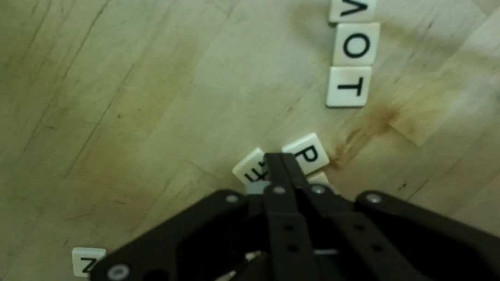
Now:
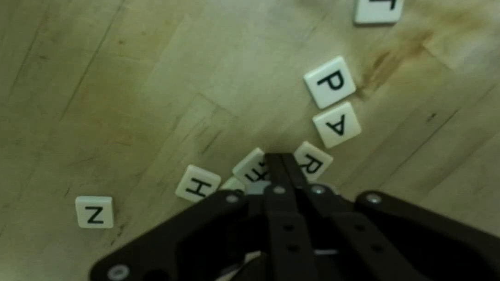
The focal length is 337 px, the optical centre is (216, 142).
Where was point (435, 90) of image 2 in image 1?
[404, 163]
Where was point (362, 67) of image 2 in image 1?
[335, 142]
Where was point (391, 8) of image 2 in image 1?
[357, 94]
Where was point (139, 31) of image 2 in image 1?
[136, 108]
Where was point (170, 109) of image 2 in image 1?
[161, 173]
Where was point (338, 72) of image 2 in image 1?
[312, 147]
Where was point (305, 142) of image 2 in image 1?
hidden
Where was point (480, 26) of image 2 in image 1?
[441, 110]
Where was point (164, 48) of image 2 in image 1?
[157, 122]
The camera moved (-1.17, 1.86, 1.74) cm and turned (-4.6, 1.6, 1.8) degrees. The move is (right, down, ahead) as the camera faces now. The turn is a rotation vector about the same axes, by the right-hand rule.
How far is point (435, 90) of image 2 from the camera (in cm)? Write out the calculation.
Same point in image 1: (404, 163)
Lens distortion: small
Without the rotation = (404, 163) rotated by (4.6, -1.6, -1.8) degrees = (392, 130)
Disparity in x = 392 - 435 = -43 px
Pixels from centre = 392 - 216 = 176 px
Depth = (focal length * move right - pixels from centre * move ahead) / disparity = (337 * (-1.17) - 176 * 1.74) / (-43) = (-394.29 - 306.24) / (-43) = -700.53 / (-43) = 16.3 cm
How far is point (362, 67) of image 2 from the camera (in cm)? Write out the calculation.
Same point in image 1: (335, 142)
Lens distortion: small
Without the rotation = (335, 142) rotated by (4.6, -1.6, -1.8) degrees = (324, 111)
Disparity in y = 111 - 67 = 44 px
Pixels from centre = 111 - 142 = -31 px
Depth = (focal length * move down - pixels from centre * move ahead) / disparity = (337 * 1.86 - (-31) * 1.74) / 44 = (626.82 - (-53.94)) / 44 = 680.76 / 44 = 15.5 cm
